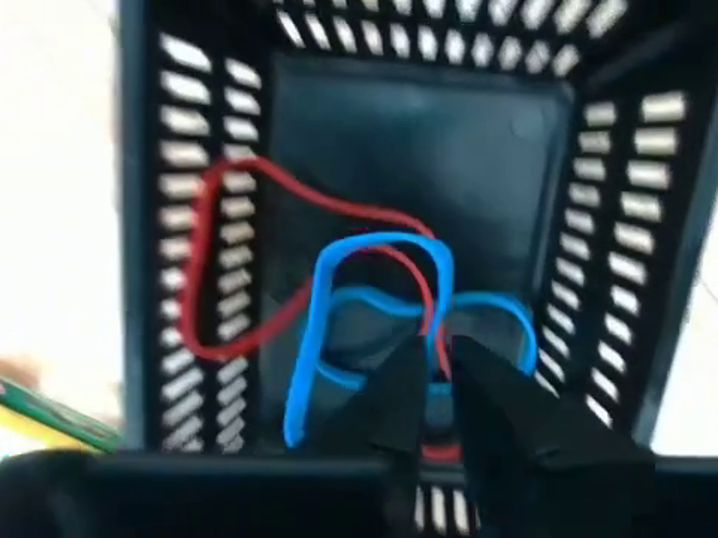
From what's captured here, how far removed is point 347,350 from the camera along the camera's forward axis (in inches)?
6.09

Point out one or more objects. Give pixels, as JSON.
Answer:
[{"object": "red band", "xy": [195, 257]}, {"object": "blue rubber band", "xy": [317, 336]}]

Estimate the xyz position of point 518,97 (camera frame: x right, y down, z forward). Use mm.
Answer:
(45, -48, 133)

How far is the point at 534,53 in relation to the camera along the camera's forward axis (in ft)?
0.38

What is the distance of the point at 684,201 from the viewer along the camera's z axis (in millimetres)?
89

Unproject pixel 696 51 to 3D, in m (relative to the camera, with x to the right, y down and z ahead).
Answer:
(0.063, -0.041, 0.087)

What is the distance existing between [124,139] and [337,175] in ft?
0.20

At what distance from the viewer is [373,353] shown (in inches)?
6.06

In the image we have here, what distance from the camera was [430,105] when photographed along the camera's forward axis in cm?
13.6

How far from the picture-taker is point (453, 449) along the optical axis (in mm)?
157

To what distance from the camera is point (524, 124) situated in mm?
134

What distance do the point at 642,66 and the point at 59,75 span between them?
15.8cm

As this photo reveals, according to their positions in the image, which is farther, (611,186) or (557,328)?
(557,328)

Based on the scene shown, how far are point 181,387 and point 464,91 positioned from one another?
0.11m

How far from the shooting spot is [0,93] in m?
0.15

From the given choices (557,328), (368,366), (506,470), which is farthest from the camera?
(368,366)

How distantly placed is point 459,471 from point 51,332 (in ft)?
0.47

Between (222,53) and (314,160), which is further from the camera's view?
(314,160)
